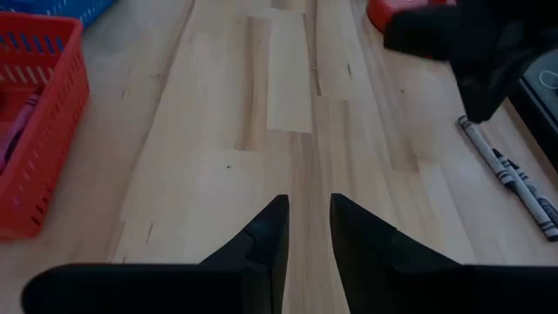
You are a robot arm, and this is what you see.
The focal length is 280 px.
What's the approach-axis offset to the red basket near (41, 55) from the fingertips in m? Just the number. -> 0.12
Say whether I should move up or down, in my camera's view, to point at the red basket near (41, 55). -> up
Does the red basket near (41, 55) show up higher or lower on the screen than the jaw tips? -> higher
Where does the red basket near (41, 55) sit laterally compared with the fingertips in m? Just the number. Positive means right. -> -0.19
